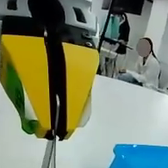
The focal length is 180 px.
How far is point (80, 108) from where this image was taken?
0.266ft

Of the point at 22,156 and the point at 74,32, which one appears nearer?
the point at 74,32

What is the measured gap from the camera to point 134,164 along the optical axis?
0.23m

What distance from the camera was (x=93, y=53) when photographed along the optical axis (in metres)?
0.10

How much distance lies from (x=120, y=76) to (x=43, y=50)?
2194mm

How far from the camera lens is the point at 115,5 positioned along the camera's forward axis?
1834 mm

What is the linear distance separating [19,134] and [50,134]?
203 mm

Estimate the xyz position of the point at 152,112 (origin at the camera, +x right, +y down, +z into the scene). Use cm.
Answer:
(22.7, 8.0, 56.2)

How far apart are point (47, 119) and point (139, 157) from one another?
0.670 ft

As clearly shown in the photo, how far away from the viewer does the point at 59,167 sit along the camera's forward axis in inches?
8.40

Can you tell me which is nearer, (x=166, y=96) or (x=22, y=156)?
(x=22, y=156)

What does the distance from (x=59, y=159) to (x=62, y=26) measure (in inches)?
7.23

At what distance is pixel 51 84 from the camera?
8.4 cm

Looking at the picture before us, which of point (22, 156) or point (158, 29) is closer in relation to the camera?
point (22, 156)

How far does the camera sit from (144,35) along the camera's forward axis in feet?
14.99

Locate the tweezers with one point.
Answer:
(46,167)

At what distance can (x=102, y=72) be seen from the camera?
2456mm

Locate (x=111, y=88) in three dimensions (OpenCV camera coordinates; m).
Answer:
(0.099, 0.013, 0.655)
